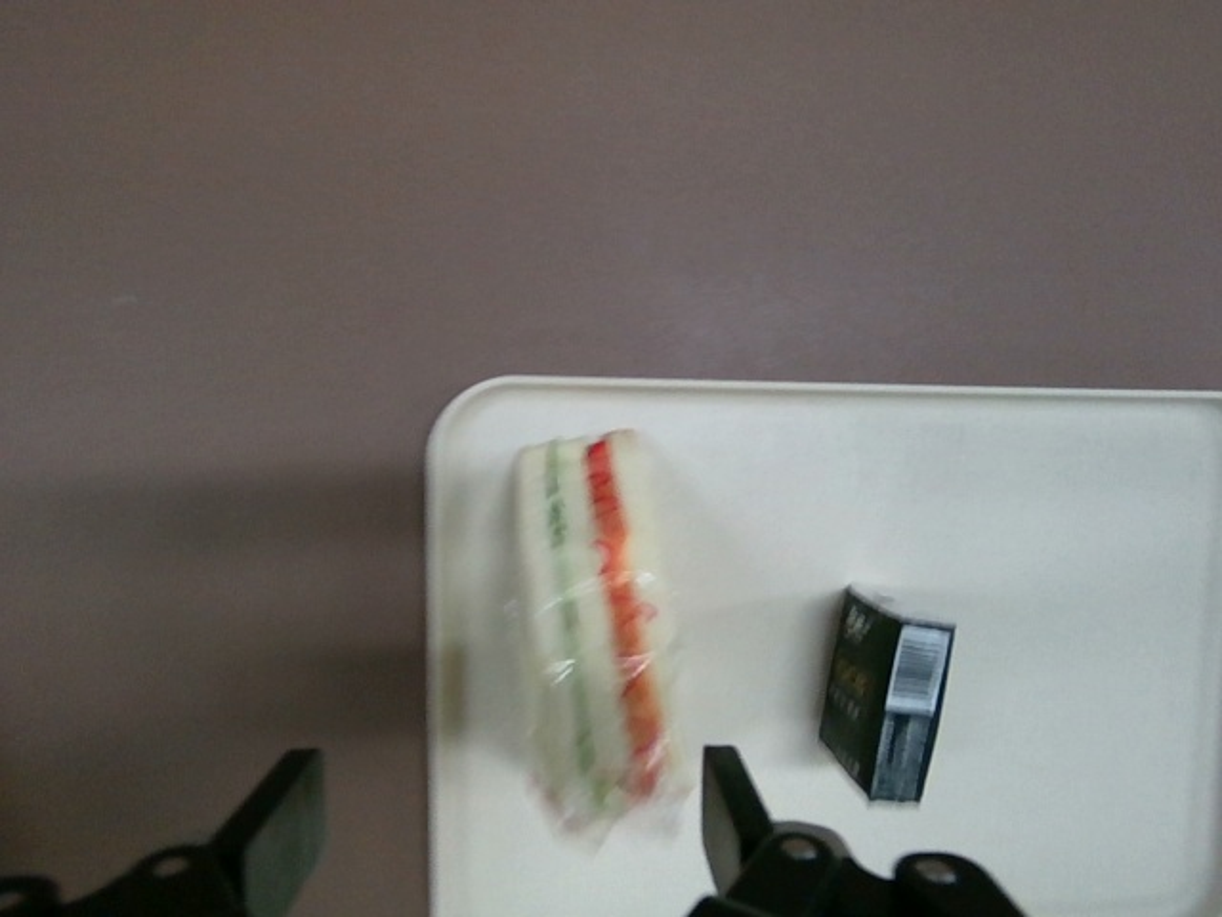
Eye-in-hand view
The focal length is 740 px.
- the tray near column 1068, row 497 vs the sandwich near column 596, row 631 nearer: sandwich
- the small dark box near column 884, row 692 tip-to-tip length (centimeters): 7.3
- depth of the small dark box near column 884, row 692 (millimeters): 286
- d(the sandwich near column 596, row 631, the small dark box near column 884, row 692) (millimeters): 125
